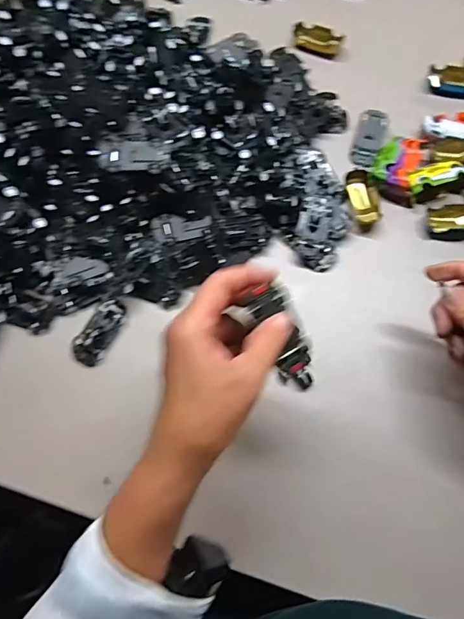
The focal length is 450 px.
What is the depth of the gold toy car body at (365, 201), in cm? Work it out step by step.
Edges: (353, 170), (373, 229)
Physical span ≈ 6.7 cm
Span in the image = sqrt((373 - 353)^2 + (229 - 170)^2) = 62 px
Distance from the camera = focal length * physical span / span in the image = 450 * 6.7 / 62 = 48.6 cm
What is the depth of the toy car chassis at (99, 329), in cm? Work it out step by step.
Edges: (119, 300), (79, 364)
Physical span ≈ 7.3 cm
Span in the image = sqrt((119 - 79)^2 + (364 - 300)^2) = 75 px
Distance from the camera = focal length * physical span / span in the image = 450 * 7.3 / 75 = 43.8 cm
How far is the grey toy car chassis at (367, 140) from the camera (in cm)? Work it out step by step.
Edges: (379, 110), (359, 168)
Physical span ≈ 6.8 cm
Span in the image = sqrt((379 - 359)^2 + (168 - 110)^2) = 61 px
Distance from the camera = focal length * physical span / span in the image = 450 * 6.8 / 61 = 50.2 cm
